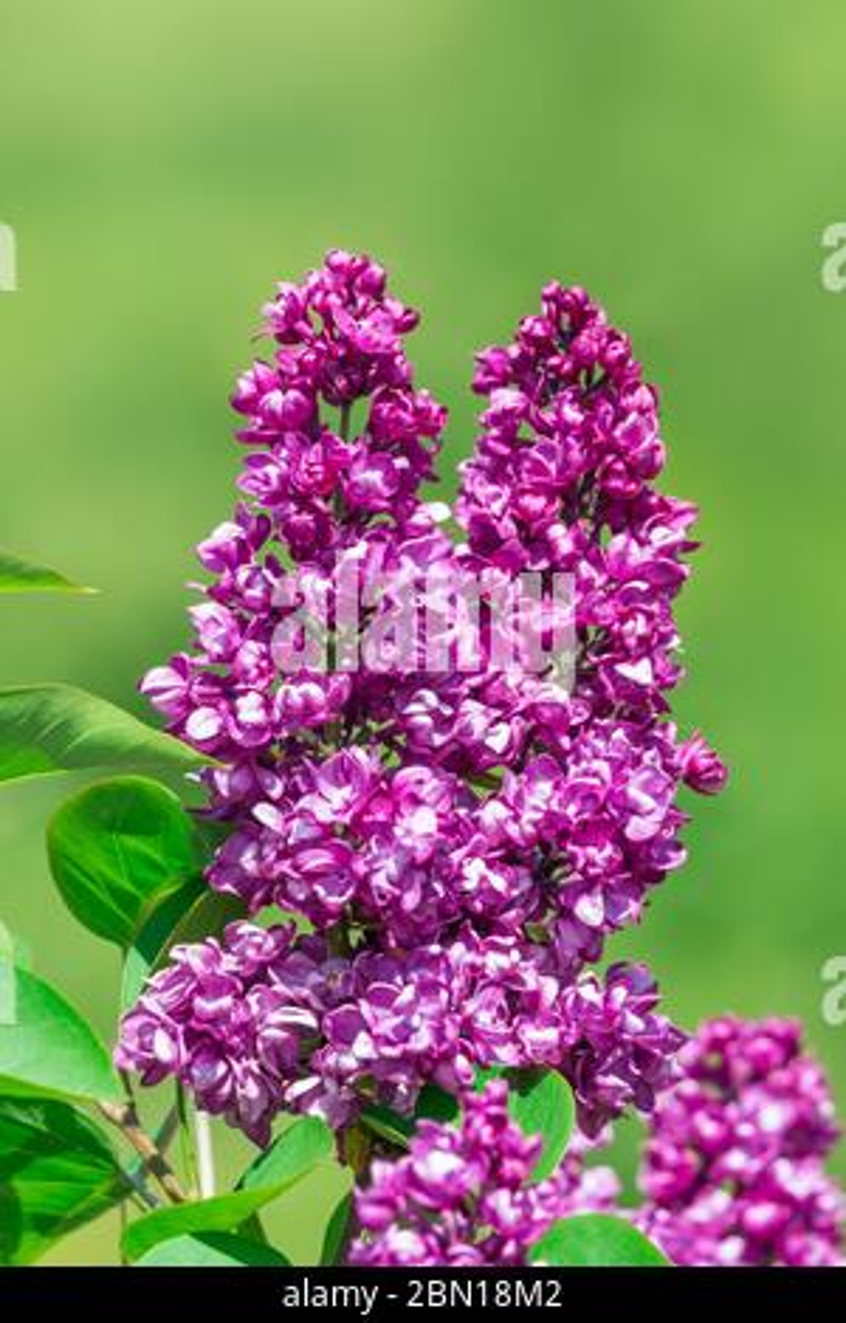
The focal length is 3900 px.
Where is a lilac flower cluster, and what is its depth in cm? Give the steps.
Pixel: (432, 760)
Endpoints: (399, 1098), (551, 286)
Apparent size = sqrt((551 - 399)**2 + (1098 - 286)**2) = 826 px
Actual size ~ 17.8 cm
Distance from the camera = focal length * actual size / apparent size = 3900 * 17.8 / 826 = 84.0 cm
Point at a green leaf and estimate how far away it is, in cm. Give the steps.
Pixel: (243, 1197)
Endpoints: (128, 1253), (331, 1135)
Apparent size = sqrt((331 - 128)**2 + (1253 - 1135)**2) = 235 px
Actual size ~ 4.9 cm
Distance from the camera = focal length * actual size / apparent size = 3900 * 4.9 / 235 = 81.3 cm
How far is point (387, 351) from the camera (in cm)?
88.2
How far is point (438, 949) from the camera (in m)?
0.81
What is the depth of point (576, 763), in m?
0.83
